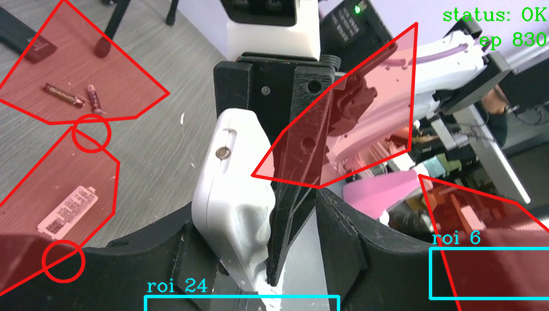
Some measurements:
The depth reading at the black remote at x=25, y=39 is 0.331 m.
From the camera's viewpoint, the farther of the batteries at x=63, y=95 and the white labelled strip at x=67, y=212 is the batteries.
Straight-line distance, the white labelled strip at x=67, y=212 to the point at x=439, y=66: 0.459 m.
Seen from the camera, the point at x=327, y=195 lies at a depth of 0.122 m.
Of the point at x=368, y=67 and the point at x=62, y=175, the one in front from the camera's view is the point at x=368, y=67.
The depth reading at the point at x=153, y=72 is 0.481 m.
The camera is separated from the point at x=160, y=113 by 0.449 m.
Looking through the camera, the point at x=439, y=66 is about 0.348 m away.
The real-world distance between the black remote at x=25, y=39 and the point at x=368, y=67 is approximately 0.394 m.
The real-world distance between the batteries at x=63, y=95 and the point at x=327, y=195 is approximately 0.364 m.
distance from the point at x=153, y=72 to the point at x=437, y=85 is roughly 0.446 m
